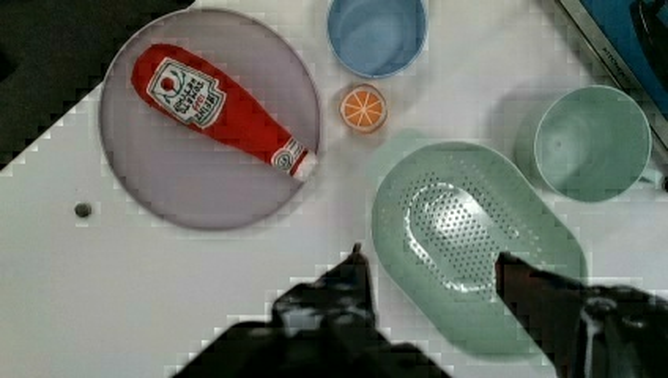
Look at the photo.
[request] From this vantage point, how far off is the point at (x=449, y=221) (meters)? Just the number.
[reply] 0.548
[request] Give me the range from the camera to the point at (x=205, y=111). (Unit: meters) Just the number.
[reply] 0.503
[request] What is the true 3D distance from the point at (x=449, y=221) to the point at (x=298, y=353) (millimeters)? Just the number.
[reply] 461
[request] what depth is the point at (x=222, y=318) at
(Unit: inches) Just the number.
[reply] 22.4
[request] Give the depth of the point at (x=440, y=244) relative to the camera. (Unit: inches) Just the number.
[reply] 21.6
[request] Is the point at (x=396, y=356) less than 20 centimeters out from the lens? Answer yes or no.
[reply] Yes.
